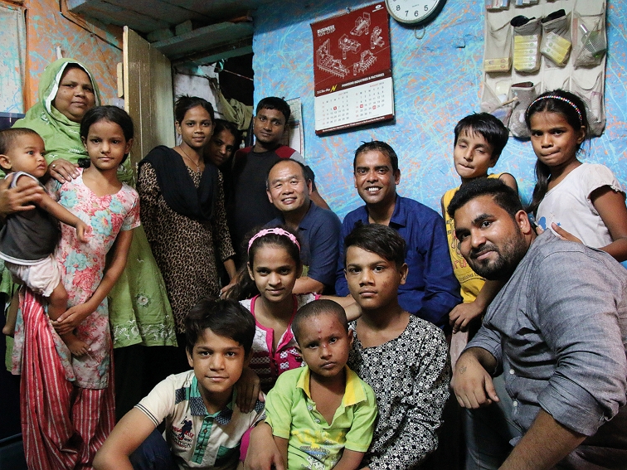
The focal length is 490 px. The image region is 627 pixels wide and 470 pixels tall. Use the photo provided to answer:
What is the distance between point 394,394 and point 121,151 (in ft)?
5.17

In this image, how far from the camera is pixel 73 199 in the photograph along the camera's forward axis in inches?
85.6

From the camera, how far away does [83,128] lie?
87.5 inches

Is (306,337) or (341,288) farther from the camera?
(341,288)

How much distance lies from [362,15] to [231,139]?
122 cm

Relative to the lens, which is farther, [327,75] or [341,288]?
[327,75]

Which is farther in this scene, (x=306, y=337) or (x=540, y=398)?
(x=306, y=337)

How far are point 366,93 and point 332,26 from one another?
569 millimetres

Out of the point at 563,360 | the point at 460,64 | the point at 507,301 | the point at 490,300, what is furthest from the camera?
the point at 460,64

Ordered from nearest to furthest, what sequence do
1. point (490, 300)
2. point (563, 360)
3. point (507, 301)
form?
point (563, 360)
point (507, 301)
point (490, 300)

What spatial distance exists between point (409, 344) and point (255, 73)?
2.78 meters

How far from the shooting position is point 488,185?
5.27ft

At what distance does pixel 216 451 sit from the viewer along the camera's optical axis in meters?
1.85

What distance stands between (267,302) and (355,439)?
2.30ft

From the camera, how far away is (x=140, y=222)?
2505 mm

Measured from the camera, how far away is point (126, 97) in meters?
3.48

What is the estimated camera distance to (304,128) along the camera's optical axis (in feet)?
12.0

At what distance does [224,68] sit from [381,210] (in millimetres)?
3268

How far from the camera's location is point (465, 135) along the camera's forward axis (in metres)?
2.40

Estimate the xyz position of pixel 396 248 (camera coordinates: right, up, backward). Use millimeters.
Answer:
(325, -52, -1914)

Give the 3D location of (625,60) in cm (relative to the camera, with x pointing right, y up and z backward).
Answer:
(160, 90, -252)

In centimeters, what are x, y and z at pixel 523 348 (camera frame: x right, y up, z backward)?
(65, -35, -152)

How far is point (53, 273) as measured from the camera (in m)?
2.09
